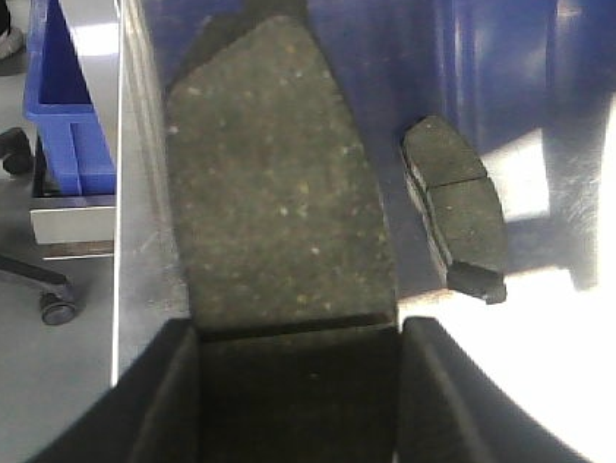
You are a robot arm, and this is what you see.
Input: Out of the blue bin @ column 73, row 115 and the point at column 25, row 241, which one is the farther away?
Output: The point at column 25, row 241.
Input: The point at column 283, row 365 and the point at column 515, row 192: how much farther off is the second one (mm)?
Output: 253 mm.
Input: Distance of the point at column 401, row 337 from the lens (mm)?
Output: 116 mm.
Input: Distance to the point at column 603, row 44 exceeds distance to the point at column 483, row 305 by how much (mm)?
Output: 108 mm.
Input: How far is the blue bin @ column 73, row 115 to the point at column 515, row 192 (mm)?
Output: 579 mm.
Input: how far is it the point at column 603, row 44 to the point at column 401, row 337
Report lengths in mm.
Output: 384 mm.
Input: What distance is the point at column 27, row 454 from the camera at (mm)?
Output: 1087 mm.
